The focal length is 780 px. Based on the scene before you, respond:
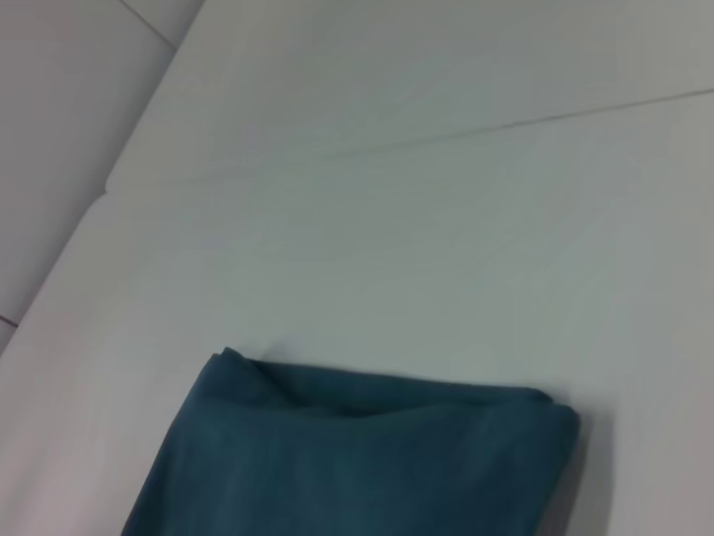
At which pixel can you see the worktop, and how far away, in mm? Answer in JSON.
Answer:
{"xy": [471, 218], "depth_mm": 465}

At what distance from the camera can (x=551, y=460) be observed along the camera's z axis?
33.0 centimetres

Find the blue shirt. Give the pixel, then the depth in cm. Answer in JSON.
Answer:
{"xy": [356, 491], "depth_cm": 36.0}

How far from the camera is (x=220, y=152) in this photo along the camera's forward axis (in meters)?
0.742

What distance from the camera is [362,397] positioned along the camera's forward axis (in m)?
0.441

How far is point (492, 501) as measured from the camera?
1.077ft

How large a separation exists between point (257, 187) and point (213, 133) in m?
0.144

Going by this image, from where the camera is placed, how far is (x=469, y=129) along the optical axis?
1.678ft

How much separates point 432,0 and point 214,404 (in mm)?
367

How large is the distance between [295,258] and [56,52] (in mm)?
484

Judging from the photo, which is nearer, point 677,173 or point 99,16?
point 677,173

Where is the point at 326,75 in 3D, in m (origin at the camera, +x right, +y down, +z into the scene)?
(-0.026, -0.166, 0.682)

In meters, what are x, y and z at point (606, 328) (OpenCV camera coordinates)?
(0.116, 0.028, 0.364)

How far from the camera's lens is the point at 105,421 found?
62.1 centimetres

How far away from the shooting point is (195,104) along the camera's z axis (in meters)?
0.843

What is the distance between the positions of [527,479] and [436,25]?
1.283 feet

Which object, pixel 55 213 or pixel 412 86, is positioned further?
pixel 55 213

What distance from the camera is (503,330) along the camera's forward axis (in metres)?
0.405

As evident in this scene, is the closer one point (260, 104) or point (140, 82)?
point (260, 104)
